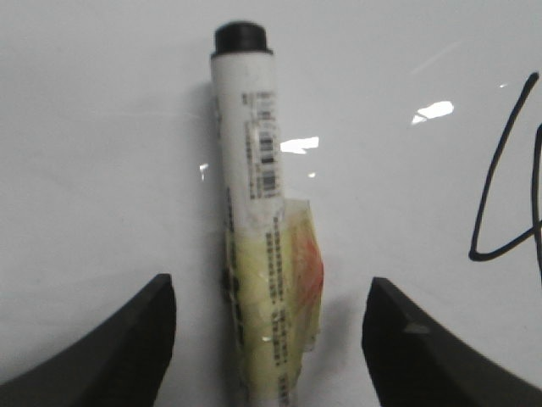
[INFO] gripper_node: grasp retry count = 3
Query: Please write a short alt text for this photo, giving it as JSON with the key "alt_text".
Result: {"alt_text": "A close-up of a white cylindrical object with a black end on a pale surface, with dark blurry shapes along the bottom edge."}
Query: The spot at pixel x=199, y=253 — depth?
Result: About 12.4 cm from the camera.
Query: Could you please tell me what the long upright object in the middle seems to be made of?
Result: It seems to be made mostly of plastic.
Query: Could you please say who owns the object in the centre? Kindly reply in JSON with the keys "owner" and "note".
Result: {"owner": null, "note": "The photo can't show who owns it, so I can't tell."}
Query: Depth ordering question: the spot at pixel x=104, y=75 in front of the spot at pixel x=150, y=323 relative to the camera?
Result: no
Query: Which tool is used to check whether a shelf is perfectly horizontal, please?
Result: A spirit level
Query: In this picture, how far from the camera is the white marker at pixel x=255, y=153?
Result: Around 10.1 cm.
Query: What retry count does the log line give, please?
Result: 3 retries
